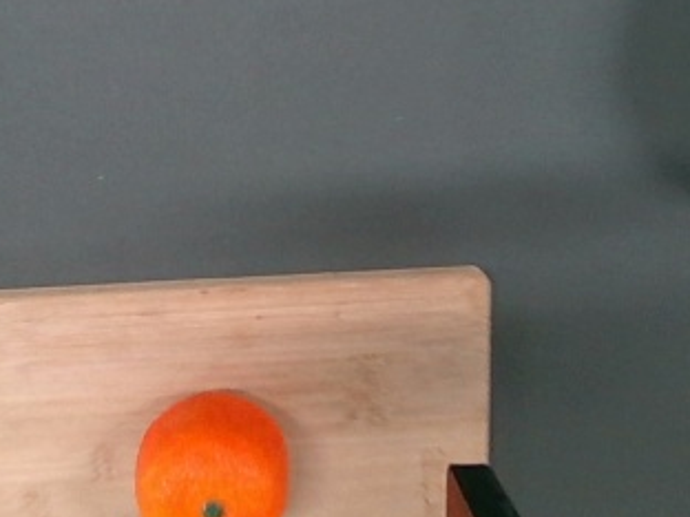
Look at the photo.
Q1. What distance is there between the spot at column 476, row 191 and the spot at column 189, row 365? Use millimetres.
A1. About 154 millimetres, straight-line.

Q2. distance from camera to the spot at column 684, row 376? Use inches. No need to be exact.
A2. It's 17 inches away.

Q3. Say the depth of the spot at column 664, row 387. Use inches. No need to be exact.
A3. 17 inches or so.

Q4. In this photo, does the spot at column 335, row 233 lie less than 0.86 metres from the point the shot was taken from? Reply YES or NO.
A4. YES

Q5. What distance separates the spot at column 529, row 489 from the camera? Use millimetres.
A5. Looks like 446 millimetres.

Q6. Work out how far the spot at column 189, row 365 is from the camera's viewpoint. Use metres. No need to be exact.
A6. It's roughly 0.39 metres from the lens.

